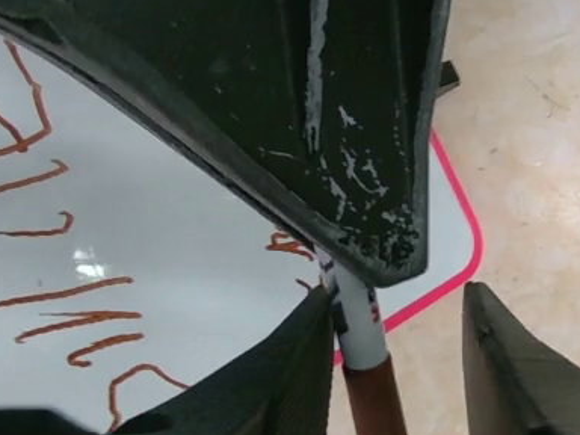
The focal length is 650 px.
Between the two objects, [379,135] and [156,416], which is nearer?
[156,416]

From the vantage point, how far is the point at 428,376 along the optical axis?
1.312 feet

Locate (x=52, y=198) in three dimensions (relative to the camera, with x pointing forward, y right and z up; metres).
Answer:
(0.268, -0.089, 0.007)

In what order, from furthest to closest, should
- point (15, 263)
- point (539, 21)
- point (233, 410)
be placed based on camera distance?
point (539, 21), point (15, 263), point (233, 410)

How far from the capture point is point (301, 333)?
0.112 meters

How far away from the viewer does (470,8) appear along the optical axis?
36.5 cm

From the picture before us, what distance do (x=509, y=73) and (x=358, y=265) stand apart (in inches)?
11.10

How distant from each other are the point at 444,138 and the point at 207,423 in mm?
326

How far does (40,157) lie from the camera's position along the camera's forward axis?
0.270 meters

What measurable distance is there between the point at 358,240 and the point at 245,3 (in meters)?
0.046

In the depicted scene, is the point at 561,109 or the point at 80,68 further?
the point at 561,109

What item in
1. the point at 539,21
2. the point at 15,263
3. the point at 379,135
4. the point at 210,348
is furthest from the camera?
the point at 539,21

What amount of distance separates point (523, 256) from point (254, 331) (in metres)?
0.176

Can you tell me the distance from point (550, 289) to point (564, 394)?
1.032ft

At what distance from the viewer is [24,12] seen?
3.16 inches

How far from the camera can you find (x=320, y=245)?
0.387ft

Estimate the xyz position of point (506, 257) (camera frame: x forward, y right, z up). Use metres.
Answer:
(0.376, 0.130, -0.024)

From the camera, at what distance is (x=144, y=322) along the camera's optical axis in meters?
0.271

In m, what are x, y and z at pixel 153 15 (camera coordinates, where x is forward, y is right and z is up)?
(0.092, -0.018, 0.027)

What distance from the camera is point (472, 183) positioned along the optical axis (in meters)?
0.377

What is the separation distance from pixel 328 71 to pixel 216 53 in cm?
2.0

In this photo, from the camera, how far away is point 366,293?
134 millimetres

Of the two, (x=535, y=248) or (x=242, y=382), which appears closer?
(x=242, y=382)
